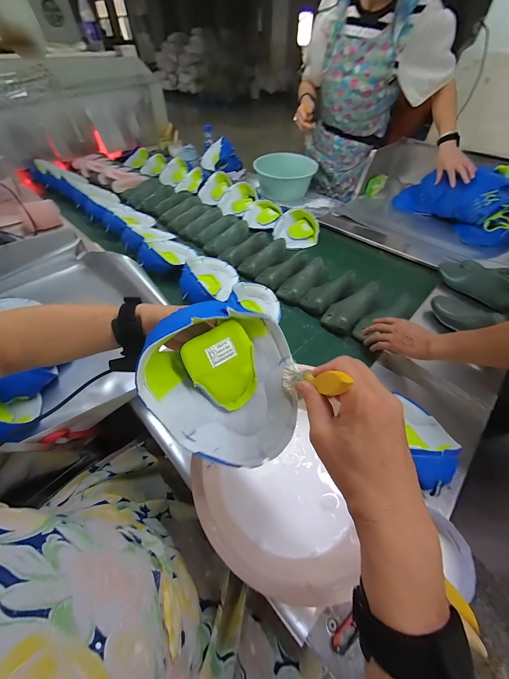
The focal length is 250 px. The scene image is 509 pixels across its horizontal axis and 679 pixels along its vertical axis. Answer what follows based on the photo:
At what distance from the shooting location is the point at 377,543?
164 mm

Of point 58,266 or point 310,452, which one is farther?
point 58,266

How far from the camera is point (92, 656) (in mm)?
167

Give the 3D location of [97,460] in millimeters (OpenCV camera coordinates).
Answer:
(-319, 245, 508)

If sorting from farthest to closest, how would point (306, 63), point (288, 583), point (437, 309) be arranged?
point (306, 63) > point (437, 309) > point (288, 583)

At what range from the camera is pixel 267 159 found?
4.375 feet

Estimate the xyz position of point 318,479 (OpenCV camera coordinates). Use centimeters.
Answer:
(11.6, 25.3, 45.2)

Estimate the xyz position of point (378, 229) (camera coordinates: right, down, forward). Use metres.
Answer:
(0.558, -0.494, 1.128)

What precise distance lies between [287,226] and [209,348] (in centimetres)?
94.8

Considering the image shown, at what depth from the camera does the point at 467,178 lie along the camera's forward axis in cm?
98.9

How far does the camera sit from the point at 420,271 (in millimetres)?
923

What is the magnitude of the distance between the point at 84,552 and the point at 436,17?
1543 mm

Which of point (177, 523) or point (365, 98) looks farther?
point (365, 98)

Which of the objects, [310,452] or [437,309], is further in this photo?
[437,309]

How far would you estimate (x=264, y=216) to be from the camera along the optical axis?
1161 mm

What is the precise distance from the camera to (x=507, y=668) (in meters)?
0.776

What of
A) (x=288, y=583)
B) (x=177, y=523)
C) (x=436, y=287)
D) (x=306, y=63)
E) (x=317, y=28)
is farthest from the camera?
(x=306, y=63)

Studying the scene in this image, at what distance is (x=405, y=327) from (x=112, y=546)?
0.630 metres

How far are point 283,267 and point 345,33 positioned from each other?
896 millimetres

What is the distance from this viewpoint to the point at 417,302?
2.657 ft

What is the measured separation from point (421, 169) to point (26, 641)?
6.510 feet

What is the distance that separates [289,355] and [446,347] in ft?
1.188

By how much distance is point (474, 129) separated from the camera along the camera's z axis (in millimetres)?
1174
